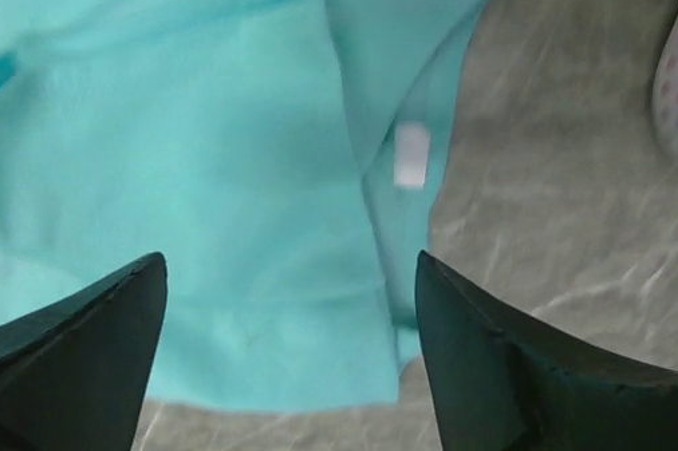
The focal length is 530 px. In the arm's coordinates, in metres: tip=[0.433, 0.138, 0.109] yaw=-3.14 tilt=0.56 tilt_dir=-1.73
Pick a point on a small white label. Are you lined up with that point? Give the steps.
Small white label: pixel (410, 155)
Spot straight below the gripper: (275, 177)
Offset right in the image ≈ 0.062 m
Offset up in the image ≈ 0.008 m
Image right, in the arm's axes = (cos(yaw), sin(yaw)) = (cos(-3.14), sin(-3.14)) = (-1.000, -0.002)
Image up, in the arm's axes = (-sin(yaw), cos(yaw)) = (0.002, -1.000)
Move = offset right × image right + offset up × image up = 0.062 × (-1.000, -0.002) + 0.008 × (0.002, -1.000) = (-0.062, -0.008) m
Goal = tip + move = (0.433, 0.138) + (-0.062, -0.008) = (0.371, 0.130) m
Length of the move = √((-0.062)² + (-0.008)²) = 0.063 m
Lined up (within 0.02 m)? 0.063 ≥ 0.02, so no
